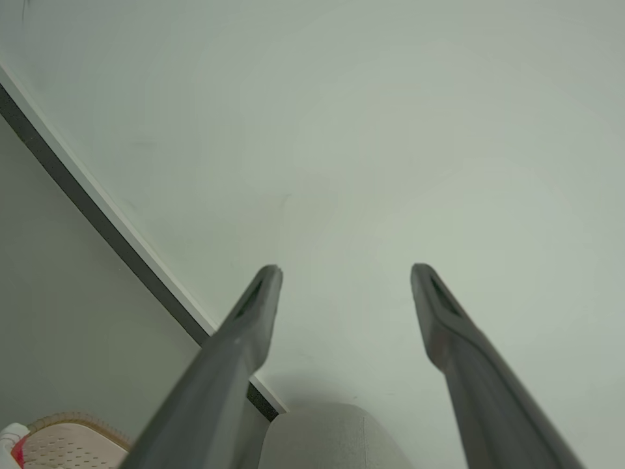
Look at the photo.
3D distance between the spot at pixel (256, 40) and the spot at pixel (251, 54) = 22 mm
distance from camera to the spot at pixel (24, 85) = 573 mm
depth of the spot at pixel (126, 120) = 585 mm
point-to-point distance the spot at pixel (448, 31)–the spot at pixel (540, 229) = 407 mm
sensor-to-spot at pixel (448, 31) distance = 489 mm
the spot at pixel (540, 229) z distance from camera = 597 mm
